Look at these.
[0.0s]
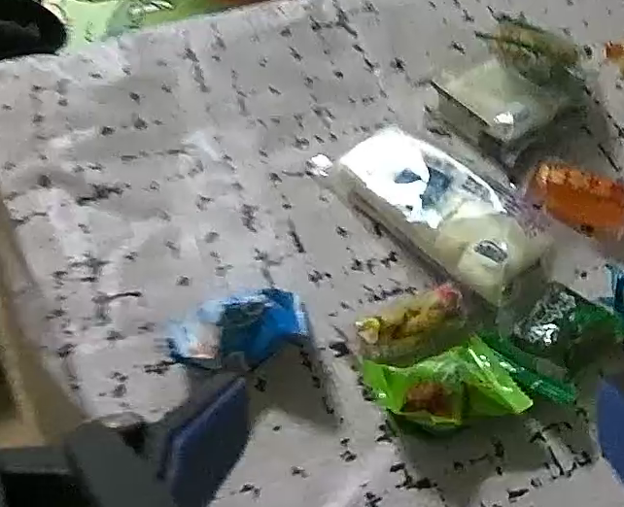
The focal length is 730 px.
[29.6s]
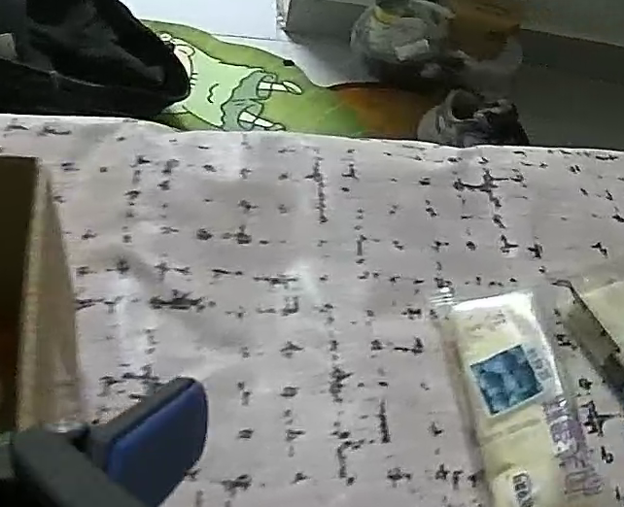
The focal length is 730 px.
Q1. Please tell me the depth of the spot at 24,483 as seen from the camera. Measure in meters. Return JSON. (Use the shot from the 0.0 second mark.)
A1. {"result_m": 0.091}

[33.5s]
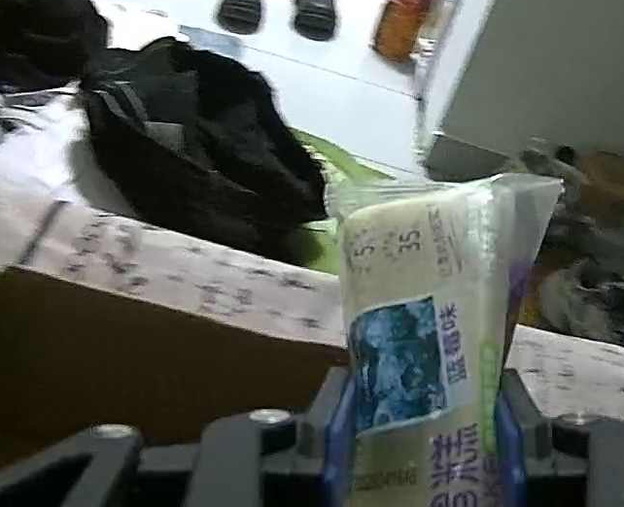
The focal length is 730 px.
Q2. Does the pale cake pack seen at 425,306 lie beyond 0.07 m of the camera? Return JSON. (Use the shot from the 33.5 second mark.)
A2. {"result": true}

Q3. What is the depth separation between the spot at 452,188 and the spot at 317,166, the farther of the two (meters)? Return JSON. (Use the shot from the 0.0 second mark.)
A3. {"result_m": 0.051}

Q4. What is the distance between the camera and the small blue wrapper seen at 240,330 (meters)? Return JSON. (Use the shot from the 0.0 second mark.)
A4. {"result_m": 0.294}

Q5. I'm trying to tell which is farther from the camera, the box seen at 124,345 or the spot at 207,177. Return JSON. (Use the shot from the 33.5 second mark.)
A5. {"result": "spot at 207,177"}

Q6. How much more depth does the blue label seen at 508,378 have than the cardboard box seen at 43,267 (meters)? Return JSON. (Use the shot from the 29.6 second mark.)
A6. {"result_m": 0.069}

